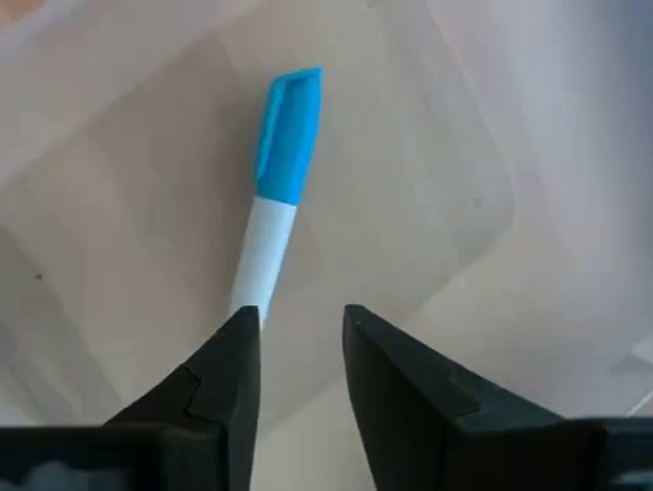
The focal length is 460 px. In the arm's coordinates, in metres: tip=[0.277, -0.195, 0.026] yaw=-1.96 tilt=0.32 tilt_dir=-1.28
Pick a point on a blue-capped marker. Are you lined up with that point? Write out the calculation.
Blue-capped marker: pixel (289, 133)
Where the gripper would land: (272, 294)
Error right in the picture ≈ 0.000 m
Error up in the picture ≈ 0.047 m
Picture right, in the arm's axes = (cos(yaw), sin(yaw)) = (cos(-1.96), sin(-1.96)) = (-0.379, -0.925)
Picture up, in the arm's axes = (-sin(yaw), cos(yaw)) = (0.925, -0.379)
Move = error right · picture right + error up · picture up = 0.000 · (-0.379, -0.925) + 0.047 · (0.925, -0.379) = (0.043, -0.018) m
Goal = tip + move = (0.277, -0.195) + (0.043, -0.018) = (0.320, -0.213) m
Distance to move = √(0.043² + (-0.018)²) = 0.047 m
Lined up (within 0.02 m)? 0.047 ≥ 0.02, so no
